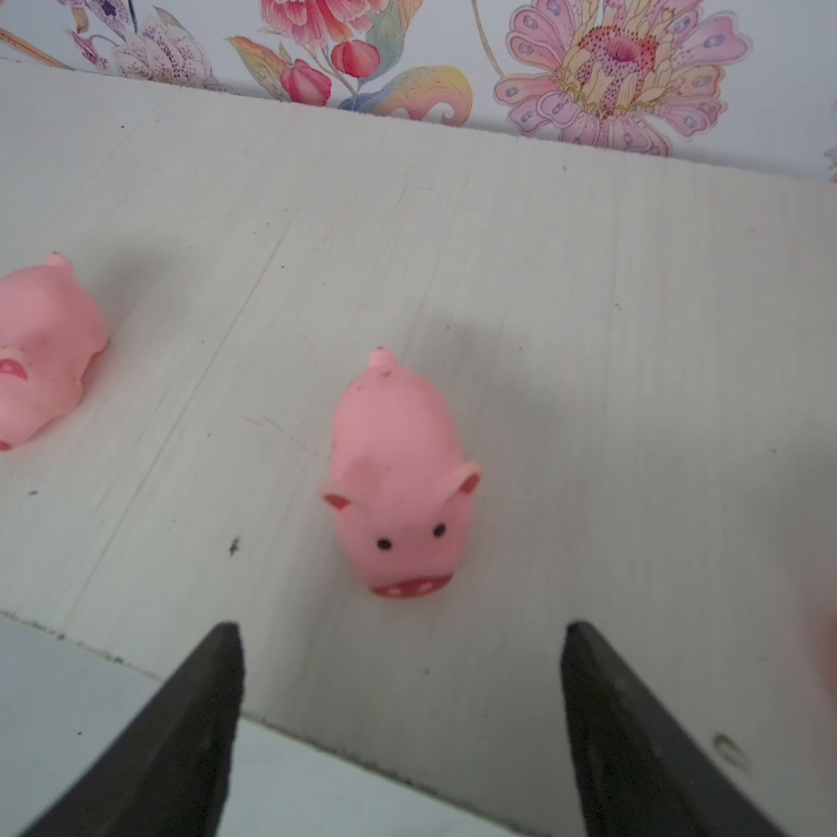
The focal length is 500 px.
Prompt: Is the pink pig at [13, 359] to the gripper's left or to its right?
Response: left

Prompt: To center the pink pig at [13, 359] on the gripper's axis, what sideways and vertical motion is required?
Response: left 3.7 inches and up 1.4 inches

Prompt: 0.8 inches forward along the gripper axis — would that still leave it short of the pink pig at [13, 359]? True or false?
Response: true

